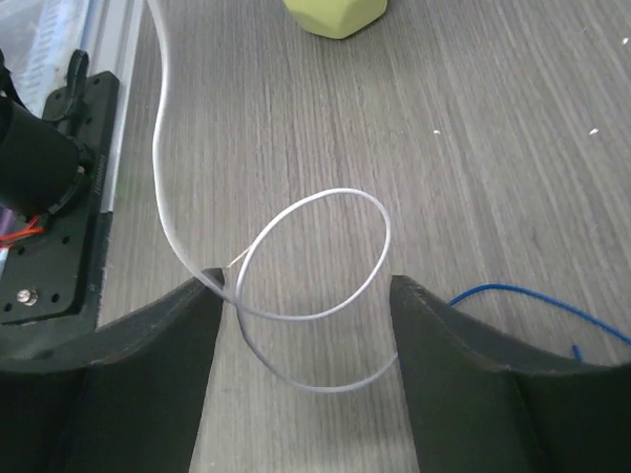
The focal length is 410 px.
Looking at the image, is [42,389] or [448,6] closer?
[42,389]

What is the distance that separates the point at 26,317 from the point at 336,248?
19.8cm

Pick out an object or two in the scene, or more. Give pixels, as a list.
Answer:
- blue cable (521,289)

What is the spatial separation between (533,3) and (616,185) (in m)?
0.12

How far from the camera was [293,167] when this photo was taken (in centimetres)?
24.3

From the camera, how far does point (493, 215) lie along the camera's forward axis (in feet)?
0.64

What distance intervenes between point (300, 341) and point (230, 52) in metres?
0.22

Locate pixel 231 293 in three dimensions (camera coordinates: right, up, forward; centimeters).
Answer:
(-4.6, -3.1, 22.5)

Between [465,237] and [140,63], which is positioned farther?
[140,63]

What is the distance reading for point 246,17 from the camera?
0.31 metres

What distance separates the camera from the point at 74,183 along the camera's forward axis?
27.2cm

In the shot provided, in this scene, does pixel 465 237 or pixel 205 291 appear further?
pixel 465 237

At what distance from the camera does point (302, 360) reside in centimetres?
19.8

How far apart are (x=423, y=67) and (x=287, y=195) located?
11.0 cm

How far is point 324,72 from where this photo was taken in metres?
0.26

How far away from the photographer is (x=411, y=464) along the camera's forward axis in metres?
0.17

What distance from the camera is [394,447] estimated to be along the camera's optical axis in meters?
0.17

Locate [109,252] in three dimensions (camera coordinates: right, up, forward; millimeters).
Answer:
(-134, -10, 265)
